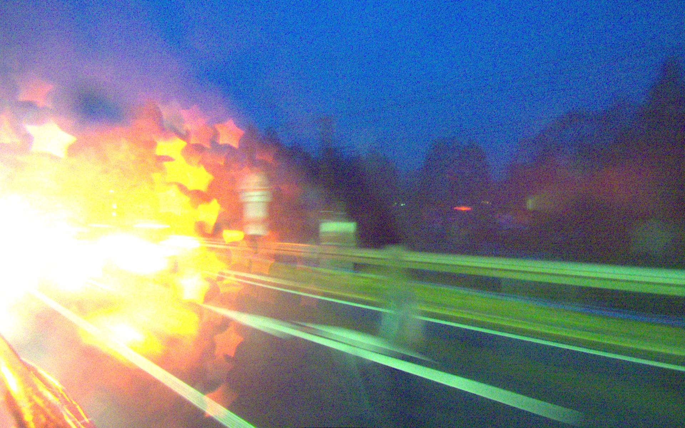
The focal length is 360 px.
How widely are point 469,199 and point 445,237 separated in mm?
2436

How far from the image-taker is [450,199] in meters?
20.2

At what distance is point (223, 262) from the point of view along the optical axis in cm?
1068

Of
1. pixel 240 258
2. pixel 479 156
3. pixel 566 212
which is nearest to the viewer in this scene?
pixel 240 258

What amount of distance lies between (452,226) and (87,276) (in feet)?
58.9

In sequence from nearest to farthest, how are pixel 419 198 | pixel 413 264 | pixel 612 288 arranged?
pixel 612 288 → pixel 413 264 → pixel 419 198

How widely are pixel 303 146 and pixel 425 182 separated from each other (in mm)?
8449

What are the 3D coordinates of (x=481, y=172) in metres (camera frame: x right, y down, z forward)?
(7.85, -2.12, 19.42)

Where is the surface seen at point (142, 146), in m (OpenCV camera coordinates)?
(-31.80, -10.55, 57.99)

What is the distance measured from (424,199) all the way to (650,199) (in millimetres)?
28865

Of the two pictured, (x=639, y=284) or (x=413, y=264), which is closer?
(x=639, y=284)

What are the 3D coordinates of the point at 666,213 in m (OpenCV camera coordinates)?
(32.70, 0.11, 35.37)

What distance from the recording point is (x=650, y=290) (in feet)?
14.1

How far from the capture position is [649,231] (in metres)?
35.8

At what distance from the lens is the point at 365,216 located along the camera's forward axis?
2403cm

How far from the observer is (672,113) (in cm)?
3453

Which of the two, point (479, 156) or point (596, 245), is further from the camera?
point (596, 245)

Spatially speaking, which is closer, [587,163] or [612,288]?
[612,288]

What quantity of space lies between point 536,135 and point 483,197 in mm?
28764

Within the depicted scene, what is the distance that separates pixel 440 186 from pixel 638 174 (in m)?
29.0

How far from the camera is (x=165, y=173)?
48011 mm

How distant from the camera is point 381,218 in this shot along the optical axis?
26.3m

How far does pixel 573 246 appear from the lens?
1592 inches
